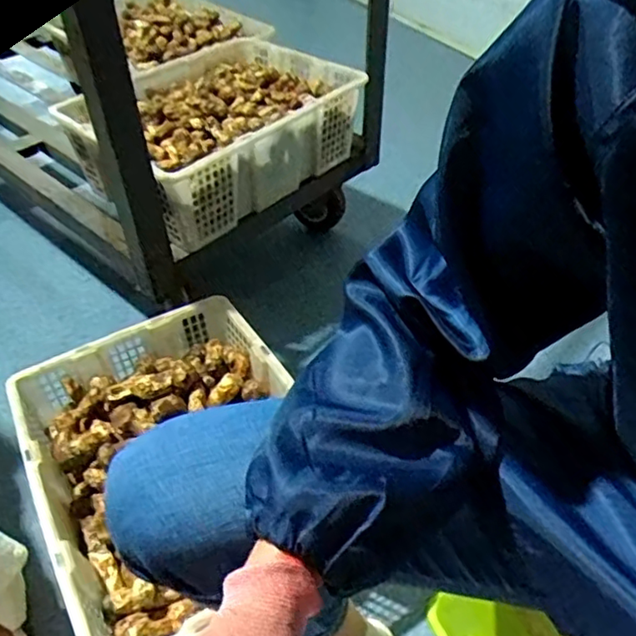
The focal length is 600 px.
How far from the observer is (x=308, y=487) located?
1.032 ft

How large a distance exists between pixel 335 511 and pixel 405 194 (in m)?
1.23

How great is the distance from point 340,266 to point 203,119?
49.5cm

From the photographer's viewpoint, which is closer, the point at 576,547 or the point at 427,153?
the point at 576,547

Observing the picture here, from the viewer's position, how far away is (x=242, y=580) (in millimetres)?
298

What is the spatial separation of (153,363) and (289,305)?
436mm

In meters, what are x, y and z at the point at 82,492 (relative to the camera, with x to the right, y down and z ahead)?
(-0.321, 0.237, 0.820)

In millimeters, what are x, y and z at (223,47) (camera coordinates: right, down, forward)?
(-198, -564, 1256)

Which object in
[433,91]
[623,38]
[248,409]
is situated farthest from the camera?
[433,91]

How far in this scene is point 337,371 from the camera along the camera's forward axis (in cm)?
37.7

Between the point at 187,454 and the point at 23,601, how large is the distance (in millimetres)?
495

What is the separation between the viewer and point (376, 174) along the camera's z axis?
4.267 feet

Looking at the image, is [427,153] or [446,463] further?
[427,153]

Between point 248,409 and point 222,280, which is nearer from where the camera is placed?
point 248,409

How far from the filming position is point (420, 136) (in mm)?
1420

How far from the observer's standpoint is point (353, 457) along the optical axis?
334 mm

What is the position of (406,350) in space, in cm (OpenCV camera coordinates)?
(5.2, 2.0, 35.8)

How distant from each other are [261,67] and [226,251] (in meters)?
0.38

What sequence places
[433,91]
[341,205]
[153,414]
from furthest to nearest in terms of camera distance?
1. [433,91]
2. [341,205]
3. [153,414]

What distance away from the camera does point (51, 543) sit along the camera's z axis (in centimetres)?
69.6

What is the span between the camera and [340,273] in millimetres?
1398

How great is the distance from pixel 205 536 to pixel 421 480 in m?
0.14

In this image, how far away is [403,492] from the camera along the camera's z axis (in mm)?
323
